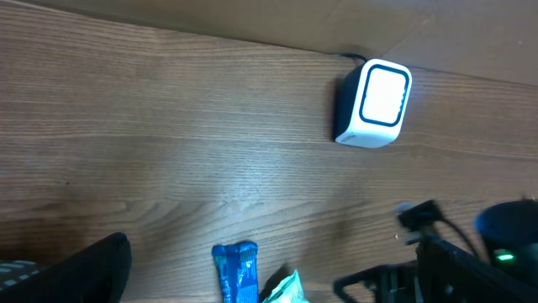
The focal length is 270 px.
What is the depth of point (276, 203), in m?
0.42
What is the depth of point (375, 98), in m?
0.40
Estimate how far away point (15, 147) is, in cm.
33.4
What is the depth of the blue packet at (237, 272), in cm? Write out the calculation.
Real size ≈ 4.9 cm
Edges: (218, 273), (255, 272)
Size in pixels = √((255 - 218)² + (273 - 272)²) = 37 px
Distance from the camera = focal length · real size / size in pixels = 270 · 4.9 / 37 = 35.8 cm
